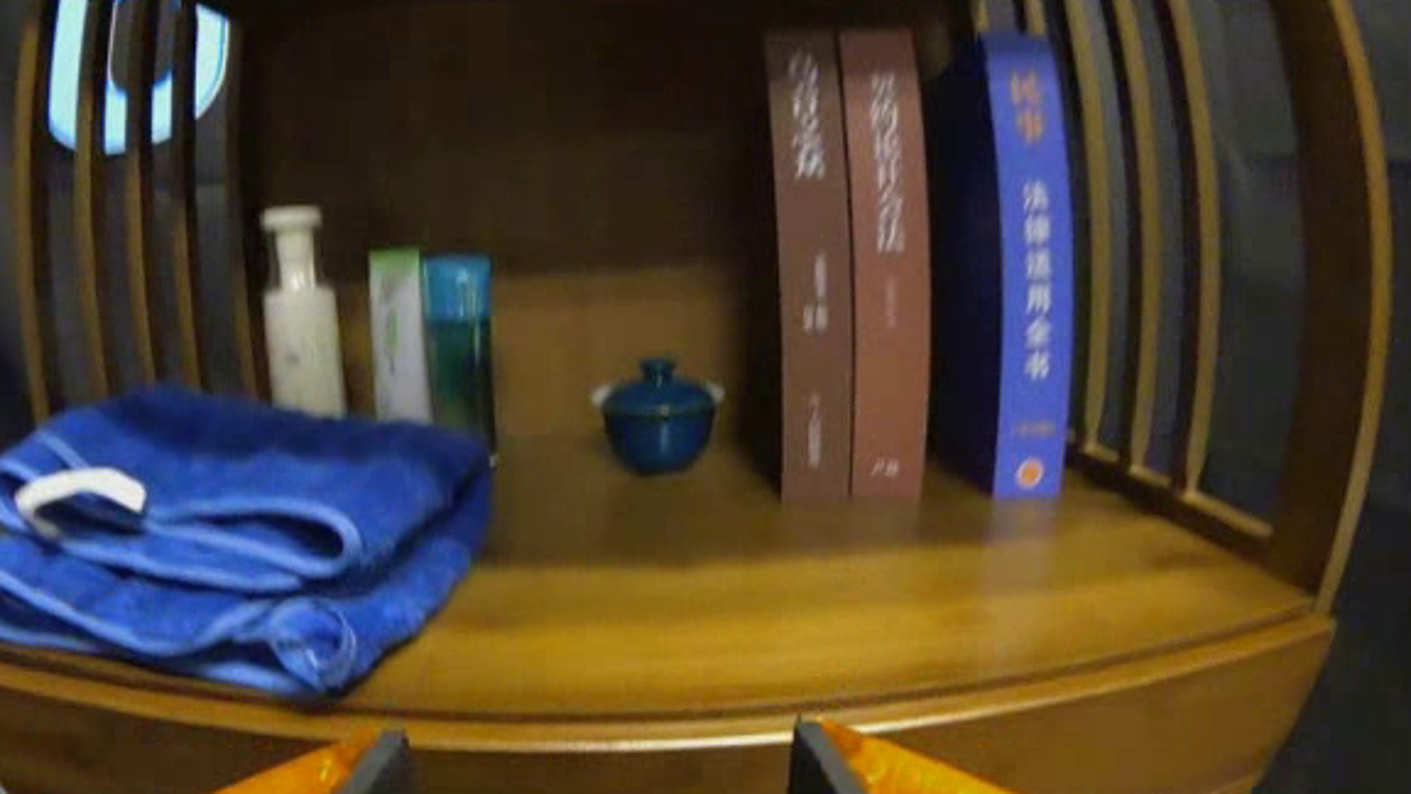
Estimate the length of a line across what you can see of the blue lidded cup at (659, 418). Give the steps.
True size ≈ 7.1 cm
Opposite edges: (610, 453), (710, 382)
Size in the image = √((710 − 610)² + (453 − 382)²) = 123 px
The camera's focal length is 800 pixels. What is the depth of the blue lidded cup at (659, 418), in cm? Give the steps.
Distance = focal length × true size / size in the image = 800 × 7.1 / 123 = 46.2 cm
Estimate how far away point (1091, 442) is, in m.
0.392
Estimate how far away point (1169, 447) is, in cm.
32.3
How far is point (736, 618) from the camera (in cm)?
27.3
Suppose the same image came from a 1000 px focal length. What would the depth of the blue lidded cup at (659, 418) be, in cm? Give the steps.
Distance = focal length × true size / size in the image = 1000 × 7.1 / 123 = 57.7 cm
